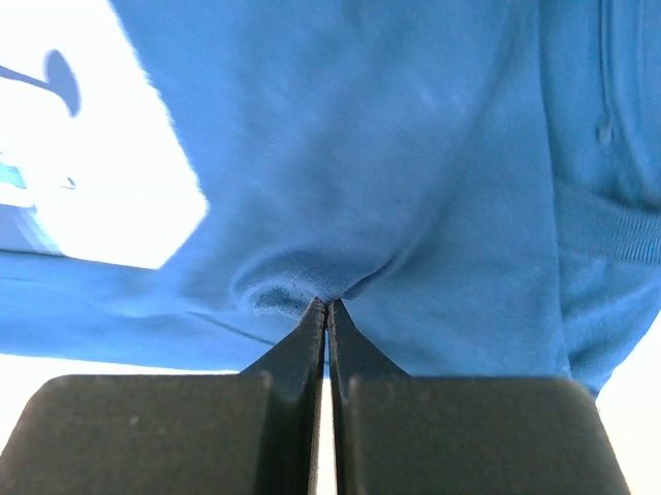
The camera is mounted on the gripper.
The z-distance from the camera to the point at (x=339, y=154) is 6 in.
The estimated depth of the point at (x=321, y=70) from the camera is 5 in.
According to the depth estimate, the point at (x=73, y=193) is 8 in from the camera.
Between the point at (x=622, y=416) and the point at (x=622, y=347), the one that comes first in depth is the point at (x=622, y=347).
